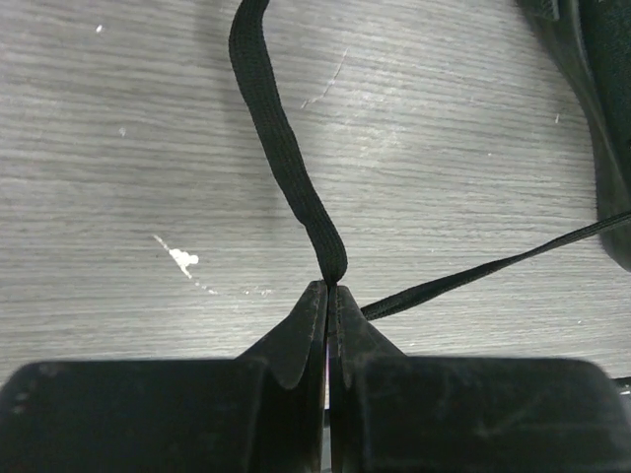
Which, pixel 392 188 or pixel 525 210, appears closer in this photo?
pixel 392 188

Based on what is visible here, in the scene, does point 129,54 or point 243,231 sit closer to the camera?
point 129,54

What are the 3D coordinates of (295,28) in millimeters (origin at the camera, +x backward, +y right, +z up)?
(-137, -6, 67)

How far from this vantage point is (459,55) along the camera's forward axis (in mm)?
154

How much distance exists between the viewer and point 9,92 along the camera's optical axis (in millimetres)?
129

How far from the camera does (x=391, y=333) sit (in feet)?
0.723

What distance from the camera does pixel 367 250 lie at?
0.622 feet

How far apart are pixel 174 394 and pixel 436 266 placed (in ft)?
0.607

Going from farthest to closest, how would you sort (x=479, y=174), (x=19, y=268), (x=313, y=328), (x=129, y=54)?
(x=479, y=174) → (x=19, y=268) → (x=129, y=54) → (x=313, y=328)

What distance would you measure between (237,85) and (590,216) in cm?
18.6

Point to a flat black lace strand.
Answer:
[282, 148]

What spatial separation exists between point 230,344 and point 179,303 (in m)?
0.034

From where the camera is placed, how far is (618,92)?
0.444 ft

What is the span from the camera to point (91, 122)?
13.8cm

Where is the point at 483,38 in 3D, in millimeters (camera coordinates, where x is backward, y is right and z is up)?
(-153, 62, 72)

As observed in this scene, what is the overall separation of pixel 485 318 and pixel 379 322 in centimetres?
6.6

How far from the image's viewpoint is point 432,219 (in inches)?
7.44

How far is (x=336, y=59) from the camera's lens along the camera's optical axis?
145mm
